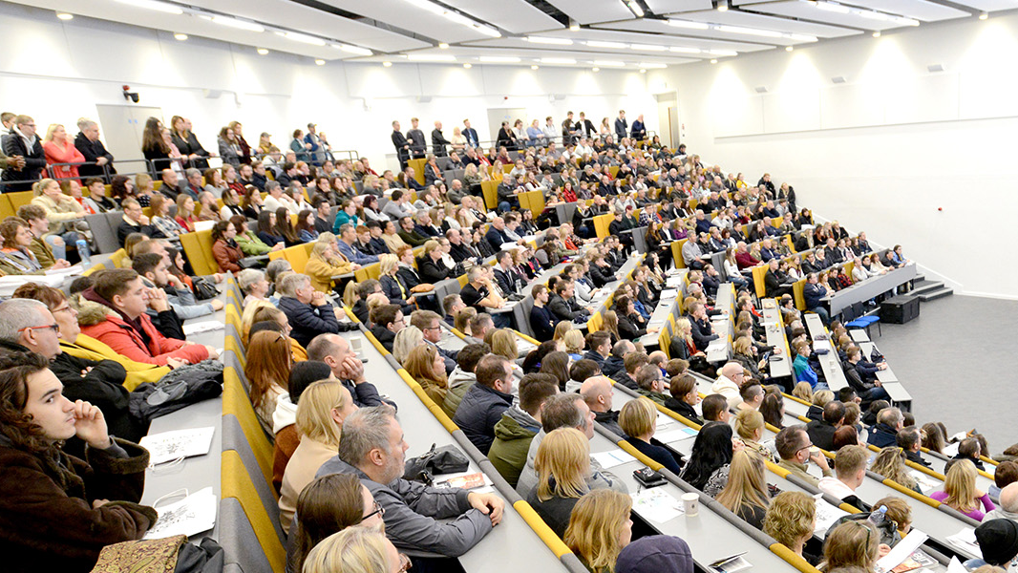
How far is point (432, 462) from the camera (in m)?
2.922
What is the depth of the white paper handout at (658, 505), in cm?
307.2
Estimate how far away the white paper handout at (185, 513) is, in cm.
217.2
